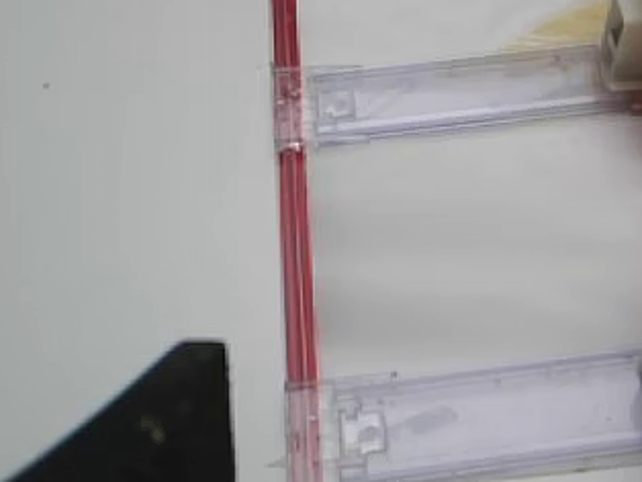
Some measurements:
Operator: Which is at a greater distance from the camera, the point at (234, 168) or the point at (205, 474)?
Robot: The point at (234, 168)
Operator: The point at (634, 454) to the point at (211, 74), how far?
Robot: 9 in
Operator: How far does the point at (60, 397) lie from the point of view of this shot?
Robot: 14 in
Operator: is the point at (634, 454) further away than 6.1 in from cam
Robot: Yes
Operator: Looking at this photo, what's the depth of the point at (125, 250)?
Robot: 15 in
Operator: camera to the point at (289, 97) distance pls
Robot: 16 in
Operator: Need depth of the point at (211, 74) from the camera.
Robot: 17 in
